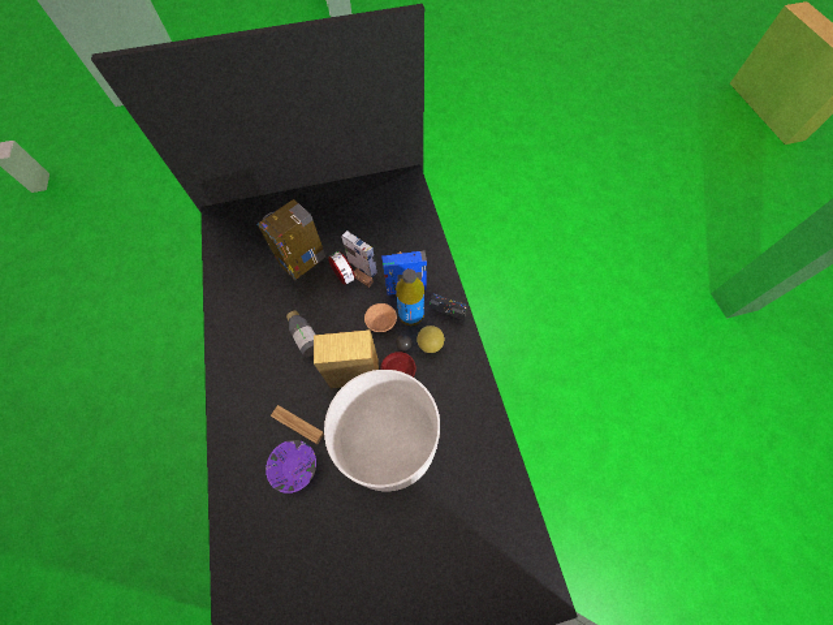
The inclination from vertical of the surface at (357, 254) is 1°.
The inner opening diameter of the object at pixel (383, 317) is 7.6 cm.
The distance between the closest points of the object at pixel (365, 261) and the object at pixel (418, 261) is 4.6 cm.
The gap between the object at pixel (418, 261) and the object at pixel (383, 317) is 4.0 cm.
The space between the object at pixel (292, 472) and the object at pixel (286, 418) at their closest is 1.6 cm.
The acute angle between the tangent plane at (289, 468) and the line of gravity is 88°.
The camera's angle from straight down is 26°.
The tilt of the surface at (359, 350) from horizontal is 0°.
